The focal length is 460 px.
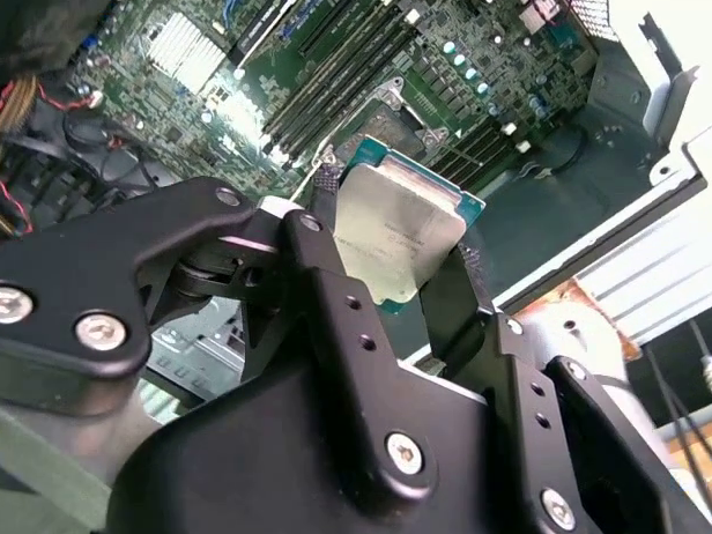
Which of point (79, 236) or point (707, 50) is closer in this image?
point (79, 236)

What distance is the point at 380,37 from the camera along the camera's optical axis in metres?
0.339

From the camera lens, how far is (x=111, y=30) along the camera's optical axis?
341mm

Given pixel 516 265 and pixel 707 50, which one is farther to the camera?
pixel 516 265

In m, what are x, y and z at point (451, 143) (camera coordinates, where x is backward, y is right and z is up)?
(-0.384, 0.080, 0.103)

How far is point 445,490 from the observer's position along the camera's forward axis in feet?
0.223

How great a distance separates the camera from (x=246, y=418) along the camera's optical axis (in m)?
0.064

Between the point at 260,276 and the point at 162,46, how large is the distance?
12.44 inches

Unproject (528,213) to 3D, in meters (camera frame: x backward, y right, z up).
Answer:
(-0.338, 0.127, 0.040)

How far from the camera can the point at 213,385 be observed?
0.427 m

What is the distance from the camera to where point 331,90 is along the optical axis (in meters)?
0.362

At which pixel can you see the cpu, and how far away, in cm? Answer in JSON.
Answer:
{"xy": [397, 239], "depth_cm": 14.6}

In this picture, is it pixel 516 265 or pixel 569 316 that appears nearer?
pixel 516 265

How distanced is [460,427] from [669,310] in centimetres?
53.8

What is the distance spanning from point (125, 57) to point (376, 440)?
15.32 inches

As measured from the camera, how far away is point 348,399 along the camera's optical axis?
0.221 ft

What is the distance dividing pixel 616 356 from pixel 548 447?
450mm

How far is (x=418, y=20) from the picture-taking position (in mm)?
322
